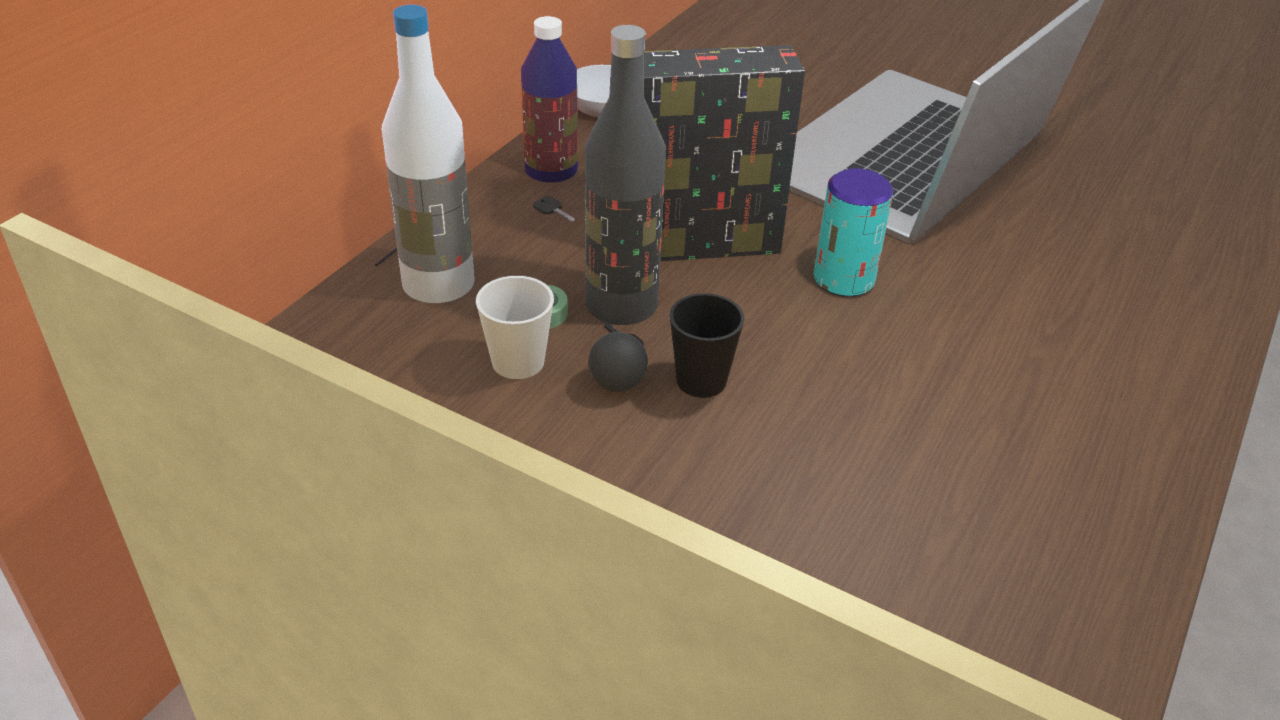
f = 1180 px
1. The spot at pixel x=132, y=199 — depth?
1.36 m
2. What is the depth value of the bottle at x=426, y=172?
1.11 m
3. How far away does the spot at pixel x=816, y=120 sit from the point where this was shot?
1.50 m
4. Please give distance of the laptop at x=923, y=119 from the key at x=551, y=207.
0.51 m
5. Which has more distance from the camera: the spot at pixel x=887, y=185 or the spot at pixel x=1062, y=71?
The spot at pixel x=1062, y=71
